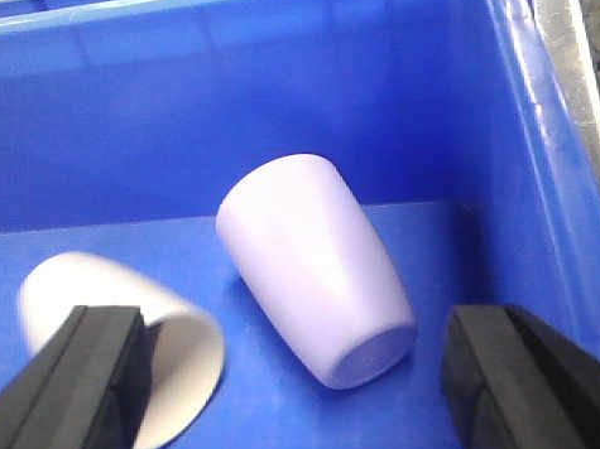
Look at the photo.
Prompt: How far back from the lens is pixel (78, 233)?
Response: 43.2 cm

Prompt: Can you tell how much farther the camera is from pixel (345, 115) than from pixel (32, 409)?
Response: 25.4 cm

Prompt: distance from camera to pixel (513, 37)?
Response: 22.7 cm

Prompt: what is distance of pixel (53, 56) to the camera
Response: 32.7 cm

